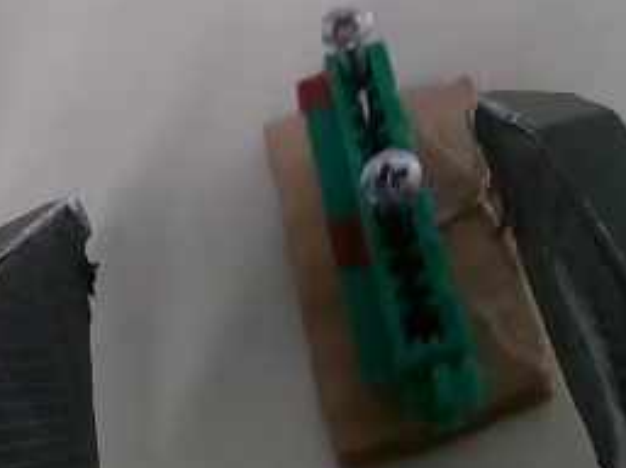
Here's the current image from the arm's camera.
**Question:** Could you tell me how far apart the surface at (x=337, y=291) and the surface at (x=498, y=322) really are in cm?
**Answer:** roughly 2 centimeters

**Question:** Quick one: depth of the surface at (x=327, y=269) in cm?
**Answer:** roughly 11 centimeters

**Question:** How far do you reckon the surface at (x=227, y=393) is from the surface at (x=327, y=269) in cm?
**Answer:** roughly 2 centimeters

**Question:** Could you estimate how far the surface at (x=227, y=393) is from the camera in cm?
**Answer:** roughly 11 centimeters

